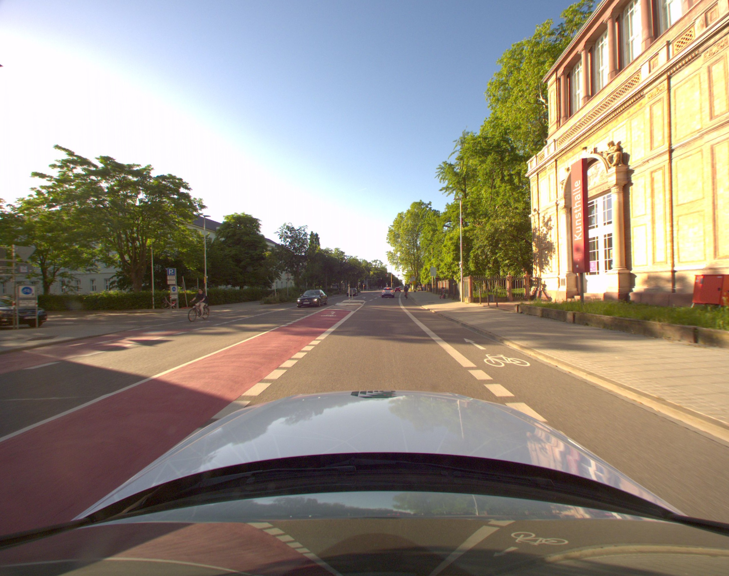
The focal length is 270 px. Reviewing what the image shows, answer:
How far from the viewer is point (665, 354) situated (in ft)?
16.8

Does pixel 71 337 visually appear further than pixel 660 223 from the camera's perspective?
No

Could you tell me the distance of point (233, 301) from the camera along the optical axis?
3096 centimetres

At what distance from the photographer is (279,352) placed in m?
6.33

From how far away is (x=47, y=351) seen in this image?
24.6ft

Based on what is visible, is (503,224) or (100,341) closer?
(100,341)

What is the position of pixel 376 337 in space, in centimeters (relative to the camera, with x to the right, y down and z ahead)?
(21, 149, 797)

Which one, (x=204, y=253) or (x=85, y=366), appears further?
(x=204, y=253)

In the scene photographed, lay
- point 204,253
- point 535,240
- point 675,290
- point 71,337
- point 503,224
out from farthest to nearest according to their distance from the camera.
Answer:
point 204,253, point 503,224, point 535,240, point 675,290, point 71,337

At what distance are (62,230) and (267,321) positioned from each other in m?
23.7

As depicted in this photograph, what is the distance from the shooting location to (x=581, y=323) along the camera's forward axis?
895 cm

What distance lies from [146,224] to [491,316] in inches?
1087

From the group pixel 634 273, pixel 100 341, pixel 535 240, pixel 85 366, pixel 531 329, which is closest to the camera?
pixel 85 366

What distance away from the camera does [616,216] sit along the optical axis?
1289 centimetres

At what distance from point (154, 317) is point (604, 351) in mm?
22314

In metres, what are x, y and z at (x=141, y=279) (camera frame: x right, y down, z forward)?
(-22.36, -0.63, 26.71)

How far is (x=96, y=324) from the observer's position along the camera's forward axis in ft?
49.8

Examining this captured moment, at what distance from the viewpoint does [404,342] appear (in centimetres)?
726

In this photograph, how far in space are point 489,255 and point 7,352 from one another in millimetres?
24127

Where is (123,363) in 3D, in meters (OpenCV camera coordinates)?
(-5.13, 1.58, 5.68)

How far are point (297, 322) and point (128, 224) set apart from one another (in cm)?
2033

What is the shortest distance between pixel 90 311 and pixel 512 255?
39.7 m

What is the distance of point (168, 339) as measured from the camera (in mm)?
8455
